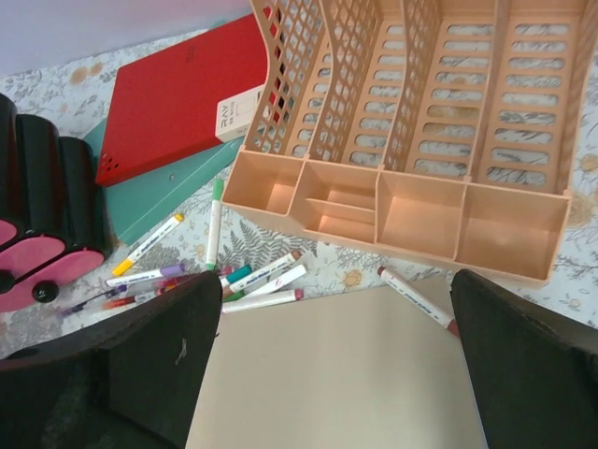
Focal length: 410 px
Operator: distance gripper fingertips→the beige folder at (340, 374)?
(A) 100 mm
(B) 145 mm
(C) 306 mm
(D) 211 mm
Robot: C
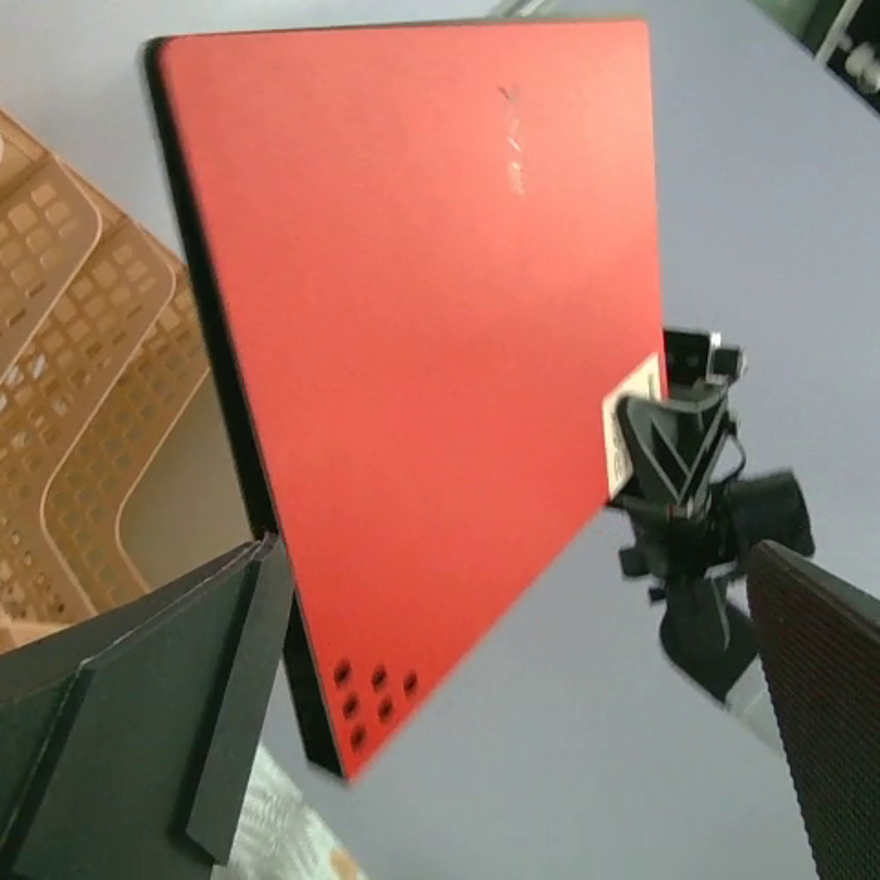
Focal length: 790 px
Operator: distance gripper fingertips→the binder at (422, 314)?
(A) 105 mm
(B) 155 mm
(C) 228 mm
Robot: B
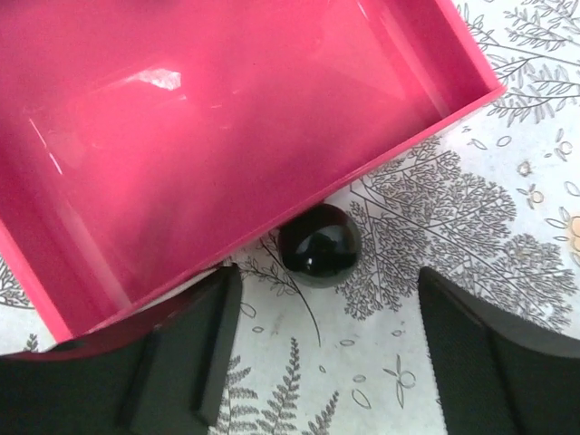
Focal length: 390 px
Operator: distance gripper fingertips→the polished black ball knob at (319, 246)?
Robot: 21 mm
